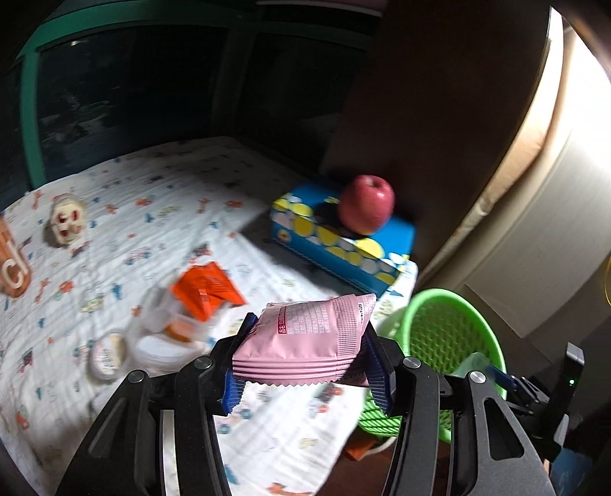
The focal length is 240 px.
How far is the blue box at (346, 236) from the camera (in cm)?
36.7
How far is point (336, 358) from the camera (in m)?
0.087
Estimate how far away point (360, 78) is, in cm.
32.9
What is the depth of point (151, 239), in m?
0.346
